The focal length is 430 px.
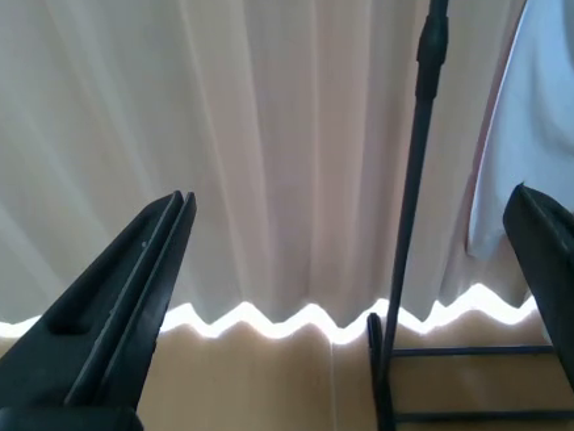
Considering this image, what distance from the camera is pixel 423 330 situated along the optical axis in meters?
1.142

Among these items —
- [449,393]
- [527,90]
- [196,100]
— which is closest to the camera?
[527,90]

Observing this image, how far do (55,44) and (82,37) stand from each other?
1.99 inches

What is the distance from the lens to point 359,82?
28.58 inches

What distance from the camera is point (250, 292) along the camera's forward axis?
1.202 meters

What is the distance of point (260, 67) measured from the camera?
2.332ft

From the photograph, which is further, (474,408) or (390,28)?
(474,408)

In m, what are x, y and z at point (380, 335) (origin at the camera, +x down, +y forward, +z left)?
(0.322, 1.134, -0.246)

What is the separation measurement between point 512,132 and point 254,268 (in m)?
0.680

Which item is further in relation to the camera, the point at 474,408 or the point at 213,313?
the point at 213,313

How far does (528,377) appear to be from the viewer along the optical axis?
1.021 metres

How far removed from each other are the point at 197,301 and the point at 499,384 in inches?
32.01

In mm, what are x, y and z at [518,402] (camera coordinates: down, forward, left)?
(448, 981, -550)

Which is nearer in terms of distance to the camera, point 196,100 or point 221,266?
point 196,100

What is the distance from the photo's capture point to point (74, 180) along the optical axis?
3.035ft

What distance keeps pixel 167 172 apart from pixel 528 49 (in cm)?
69.1

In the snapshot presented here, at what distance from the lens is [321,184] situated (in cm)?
91.6

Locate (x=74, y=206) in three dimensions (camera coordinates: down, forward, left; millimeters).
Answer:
(-19, 979, 474)

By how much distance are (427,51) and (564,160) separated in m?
0.324

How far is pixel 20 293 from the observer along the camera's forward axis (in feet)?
4.001

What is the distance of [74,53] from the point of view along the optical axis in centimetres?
73.7

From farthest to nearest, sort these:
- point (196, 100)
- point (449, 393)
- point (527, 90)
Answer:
point (449, 393) → point (196, 100) → point (527, 90)

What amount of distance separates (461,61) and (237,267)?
729mm
